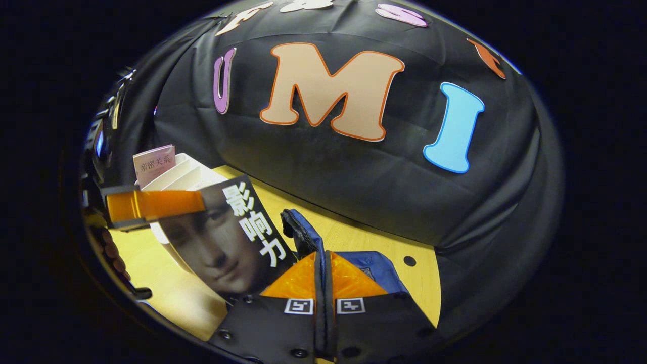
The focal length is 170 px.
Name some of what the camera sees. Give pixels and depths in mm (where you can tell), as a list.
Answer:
- blue schoolbag (376,263)
- shelf (182,174)
- pink book (154,164)
- black cloth wall (354,177): 478 mm
- yellow wooden table (354,235): 541 mm

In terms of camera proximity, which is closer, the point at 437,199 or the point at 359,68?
the point at 359,68

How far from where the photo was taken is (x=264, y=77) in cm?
35.4

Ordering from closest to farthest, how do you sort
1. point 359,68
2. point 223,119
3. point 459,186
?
point 359,68 → point 459,186 → point 223,119

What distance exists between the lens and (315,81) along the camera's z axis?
33.6 centimetres

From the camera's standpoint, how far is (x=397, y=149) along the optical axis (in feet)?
1.272

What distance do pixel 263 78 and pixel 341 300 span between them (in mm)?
556

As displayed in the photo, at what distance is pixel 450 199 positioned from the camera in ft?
1.316

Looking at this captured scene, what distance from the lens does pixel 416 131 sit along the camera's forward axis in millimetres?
344

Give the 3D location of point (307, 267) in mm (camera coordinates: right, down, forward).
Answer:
(-13, 71, 110)

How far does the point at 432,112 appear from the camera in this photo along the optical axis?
0.985ft

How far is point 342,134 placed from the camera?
1.352 feet

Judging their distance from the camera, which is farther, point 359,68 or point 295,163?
point 295,163

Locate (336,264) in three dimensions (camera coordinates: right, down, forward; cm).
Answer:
(1.0, 7.0, 11.5)

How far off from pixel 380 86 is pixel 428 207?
42.7cm

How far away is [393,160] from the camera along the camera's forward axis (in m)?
0.406

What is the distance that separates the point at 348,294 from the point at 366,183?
1.397 feet

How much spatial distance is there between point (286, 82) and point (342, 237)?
1.878 ft
